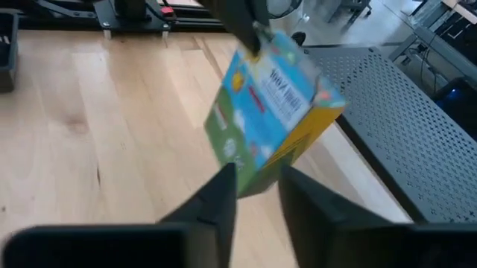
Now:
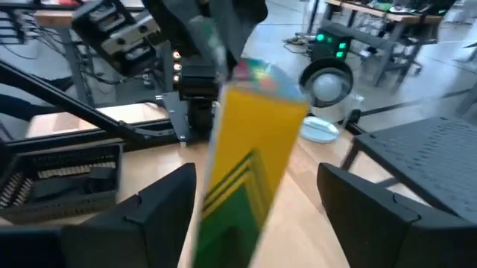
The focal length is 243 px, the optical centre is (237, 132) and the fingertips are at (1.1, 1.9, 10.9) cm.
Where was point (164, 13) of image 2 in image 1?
out of view
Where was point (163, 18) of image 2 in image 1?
out of view
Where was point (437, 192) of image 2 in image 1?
[350, 117]
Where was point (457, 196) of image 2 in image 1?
[363, 122]
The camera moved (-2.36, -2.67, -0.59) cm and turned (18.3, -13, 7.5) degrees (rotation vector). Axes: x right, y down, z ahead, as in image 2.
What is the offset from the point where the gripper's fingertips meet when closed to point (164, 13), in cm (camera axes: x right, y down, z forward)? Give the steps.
Match in image 1: out of view, so can't triangulate
Estimated depth ≈ 16.7 cm
Right of the camera = (x - centre x) × depth / focal length = (164 - 237) × 16.7 / 243 = -5.0 cm
Down from the camera = (y - centre y) × depth / focal length = (13 - 132) × 16.7 / 243 = -8.2 cm
From the fingertips = (right, down, depth) - fingertips = (-5.0, -8.2, 16.7) - (1.1, 1.9, 10.9) = (-6.1, -10.1, 5.8) cm
Between the fingers? no
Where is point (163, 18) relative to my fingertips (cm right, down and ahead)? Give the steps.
Match in image 1: out of view, so can't triangulate
Estimated depth ≈ 16.8 cm
Right of the camera = (x - centre x) × depth / focal length = (163 - 237) × 16.8 / 243 = -5.1 cm
Down from the camera = (y - centre y) × depth / focal length = (18 - 132) × 16.8 / 243 = -7.9 cm
From the fingertips = (right, down, depth) - fingertips = (-5.1, -7.9, 16.8) - (1.1, 1.9, 10.9) = (-6.2, -9.8, 5.9) cm
Between the fingers? no
